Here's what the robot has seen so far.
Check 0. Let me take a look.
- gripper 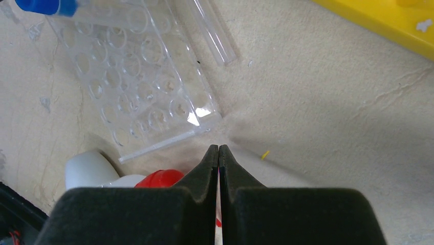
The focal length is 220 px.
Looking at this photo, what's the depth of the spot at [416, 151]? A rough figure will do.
5 inches.
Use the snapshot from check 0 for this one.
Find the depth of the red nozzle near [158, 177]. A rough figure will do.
6 inches.
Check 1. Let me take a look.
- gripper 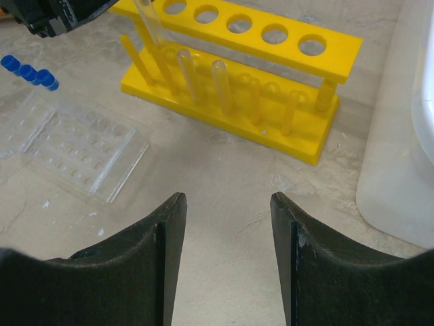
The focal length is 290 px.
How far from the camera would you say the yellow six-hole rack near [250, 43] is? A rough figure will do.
9 inches.
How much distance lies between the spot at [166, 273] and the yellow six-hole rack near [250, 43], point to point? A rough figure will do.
8 inches.
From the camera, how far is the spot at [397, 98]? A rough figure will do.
8 inches.
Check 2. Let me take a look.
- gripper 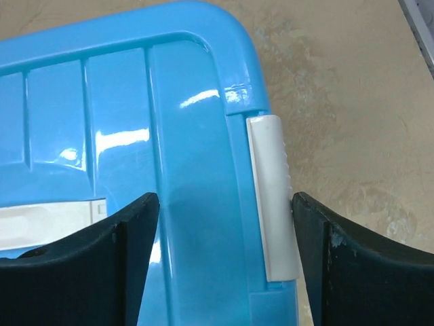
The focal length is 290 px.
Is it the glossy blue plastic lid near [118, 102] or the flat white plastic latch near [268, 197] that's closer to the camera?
The flat white plastic latch.
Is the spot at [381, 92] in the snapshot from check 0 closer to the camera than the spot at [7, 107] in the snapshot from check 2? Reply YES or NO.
YES.
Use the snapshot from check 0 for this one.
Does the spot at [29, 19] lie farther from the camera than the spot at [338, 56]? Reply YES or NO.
YES.
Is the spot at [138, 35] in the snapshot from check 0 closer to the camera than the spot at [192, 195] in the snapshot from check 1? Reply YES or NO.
YES.
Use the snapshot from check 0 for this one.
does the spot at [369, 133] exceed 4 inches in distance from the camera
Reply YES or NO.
YES.
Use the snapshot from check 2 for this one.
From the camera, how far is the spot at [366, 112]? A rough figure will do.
12 inches.
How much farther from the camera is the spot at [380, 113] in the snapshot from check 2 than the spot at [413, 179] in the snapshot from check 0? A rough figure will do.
7 inches.
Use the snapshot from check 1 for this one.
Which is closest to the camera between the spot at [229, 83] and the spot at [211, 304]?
The spot at [211, 304].
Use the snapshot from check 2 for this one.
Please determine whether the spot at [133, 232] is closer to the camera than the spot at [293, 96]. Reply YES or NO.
YES.
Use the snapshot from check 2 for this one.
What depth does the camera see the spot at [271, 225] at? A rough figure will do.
5 inches.
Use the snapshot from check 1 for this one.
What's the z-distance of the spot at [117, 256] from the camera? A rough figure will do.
3 inches.
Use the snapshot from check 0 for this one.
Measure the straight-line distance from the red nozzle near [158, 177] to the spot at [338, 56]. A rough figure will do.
5 inches.
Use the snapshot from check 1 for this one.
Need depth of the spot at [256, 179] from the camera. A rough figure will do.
11 inches.
